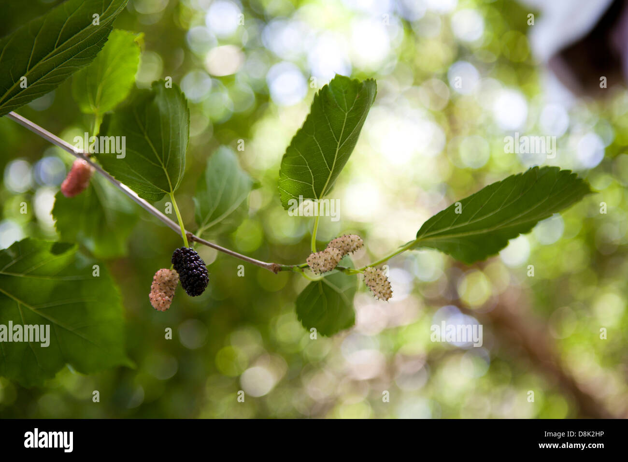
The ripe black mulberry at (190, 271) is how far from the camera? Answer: 22.7 cm
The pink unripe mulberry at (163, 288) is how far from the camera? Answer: 22.4 cm
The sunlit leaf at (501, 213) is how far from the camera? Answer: 22.2 cm
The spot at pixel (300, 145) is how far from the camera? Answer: 20.6 cm
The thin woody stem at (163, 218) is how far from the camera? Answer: 23.0 cm
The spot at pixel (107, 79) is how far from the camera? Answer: 29.9 cm
